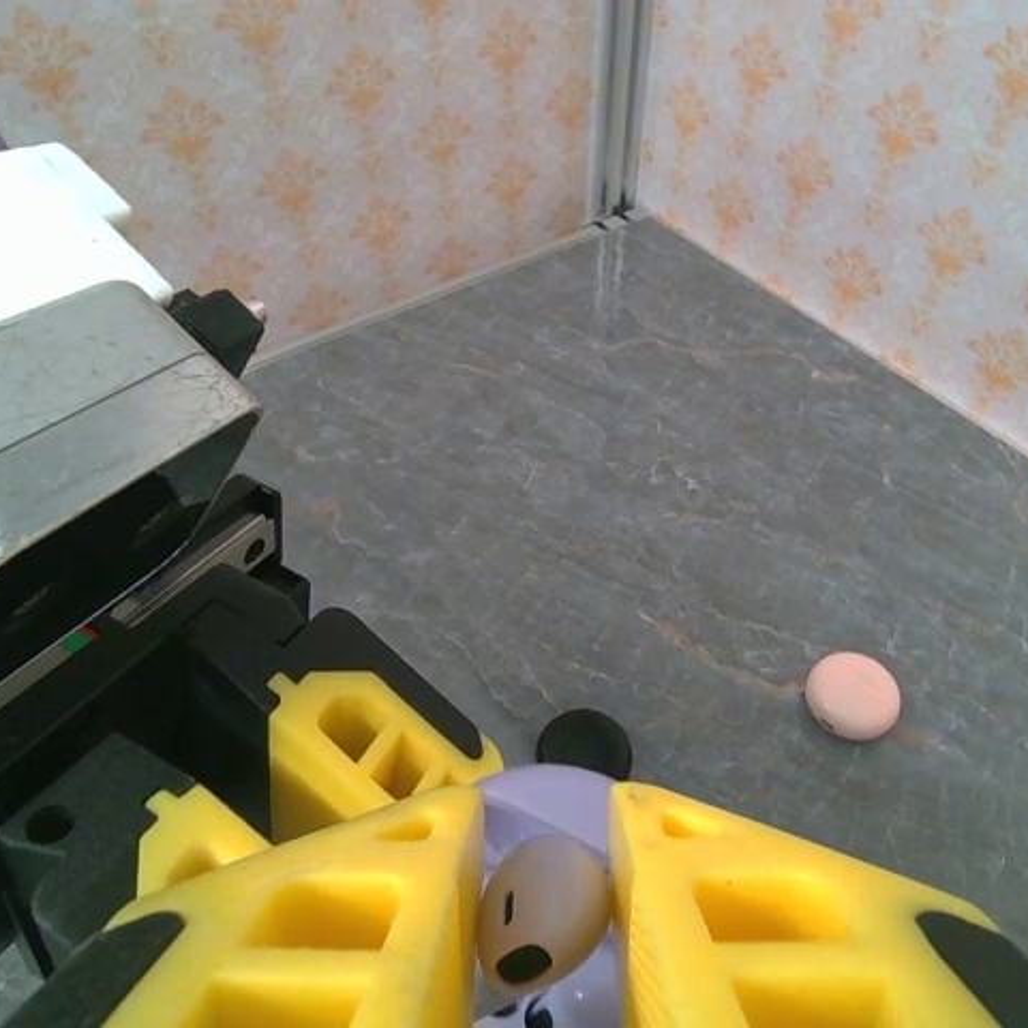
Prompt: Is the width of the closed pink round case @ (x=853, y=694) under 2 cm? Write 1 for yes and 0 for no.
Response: 0

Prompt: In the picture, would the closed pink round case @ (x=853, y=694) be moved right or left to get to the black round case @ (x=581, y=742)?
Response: left

